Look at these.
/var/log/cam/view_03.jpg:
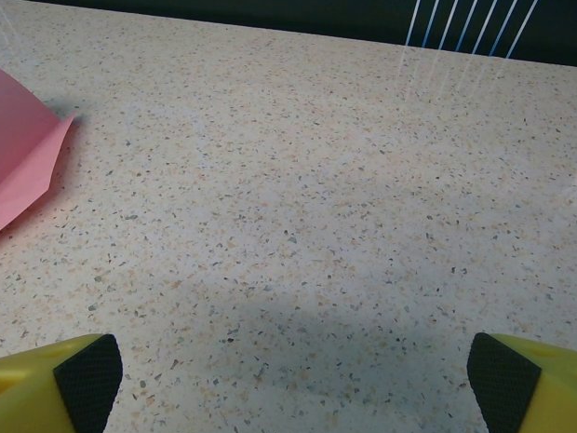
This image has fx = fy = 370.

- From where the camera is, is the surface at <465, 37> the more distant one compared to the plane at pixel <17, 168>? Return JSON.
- {"result": true}
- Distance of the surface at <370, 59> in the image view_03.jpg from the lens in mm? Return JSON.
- {"result_mm": 368}
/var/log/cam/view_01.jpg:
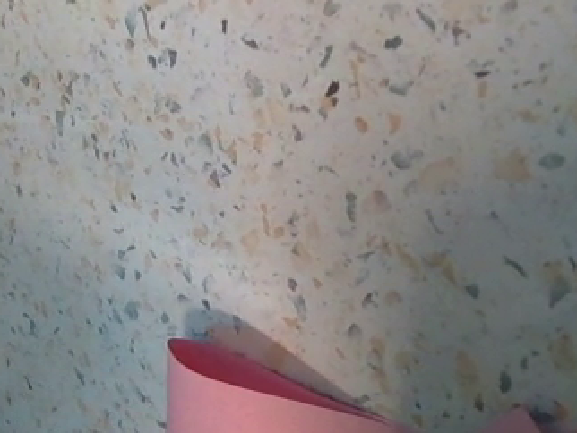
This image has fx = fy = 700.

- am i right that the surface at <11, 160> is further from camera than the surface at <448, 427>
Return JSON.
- {"result": true}
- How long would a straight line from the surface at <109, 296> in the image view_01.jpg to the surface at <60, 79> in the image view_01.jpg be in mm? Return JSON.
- {"result_mm": 39}
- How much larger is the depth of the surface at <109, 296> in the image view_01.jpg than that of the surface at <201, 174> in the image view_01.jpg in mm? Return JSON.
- {"result_mm": 23}
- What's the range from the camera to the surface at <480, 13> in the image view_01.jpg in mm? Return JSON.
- {"result_mm": 73}
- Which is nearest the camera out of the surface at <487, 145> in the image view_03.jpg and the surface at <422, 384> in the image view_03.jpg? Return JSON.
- {"result": "surface at <422, 384> in the image view_03.jpg"}
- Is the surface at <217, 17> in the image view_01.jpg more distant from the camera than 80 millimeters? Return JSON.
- {"result": true}
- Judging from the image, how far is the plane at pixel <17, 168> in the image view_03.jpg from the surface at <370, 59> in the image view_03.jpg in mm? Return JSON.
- {"result_mm": 319}
